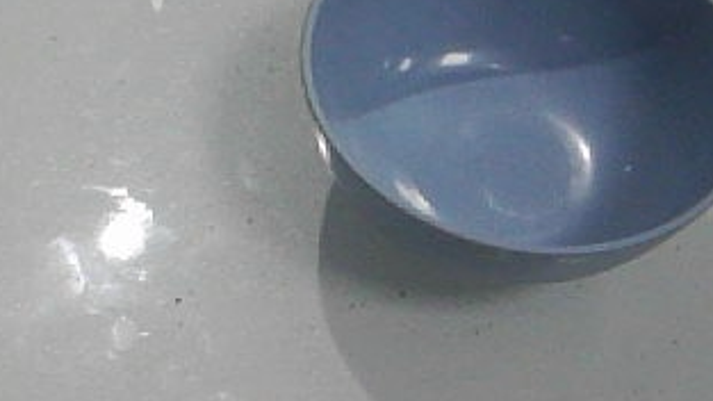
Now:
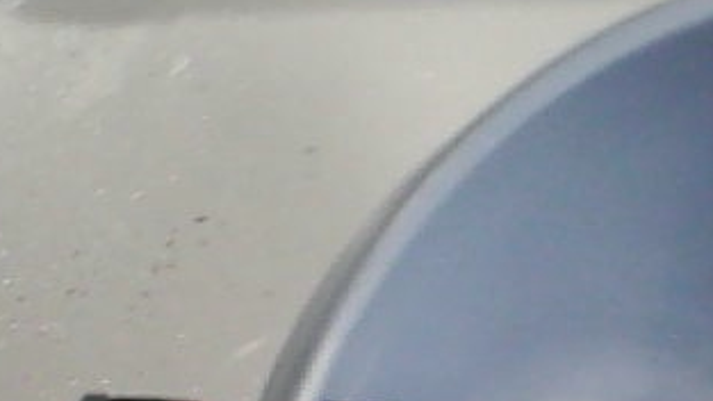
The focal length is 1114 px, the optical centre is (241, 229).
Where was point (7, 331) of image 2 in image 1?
[236, 89]
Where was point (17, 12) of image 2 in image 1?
out of view
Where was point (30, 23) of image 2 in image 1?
out of view
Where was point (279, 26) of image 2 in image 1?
out of view
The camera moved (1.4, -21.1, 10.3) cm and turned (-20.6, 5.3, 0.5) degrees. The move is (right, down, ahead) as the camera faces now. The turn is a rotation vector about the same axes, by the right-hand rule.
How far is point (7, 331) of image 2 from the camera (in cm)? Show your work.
Match in image 1: (236, 89)
Lens distortion: small
Without the rotation = (236, 89) rotated by (20.6, -5.3, -0.5) degrees = (121, -359)
Shift in y = -359 - 331 = -690 px
Pixels from centre = -359 - 229 = -588 px
Depth = (focal length * move down - pixels from centre * move ahead) / shift = (1114 * (-21.1) - (-588) * 10.3) / (-690) = (-23505.4 - (-6056.4)) / (-690) = -17449 / (-690) = 25.3 cm
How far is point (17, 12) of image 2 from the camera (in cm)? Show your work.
Match in image 1: out of view, so can't triangulate
Depth by eye: about 26.6 cm
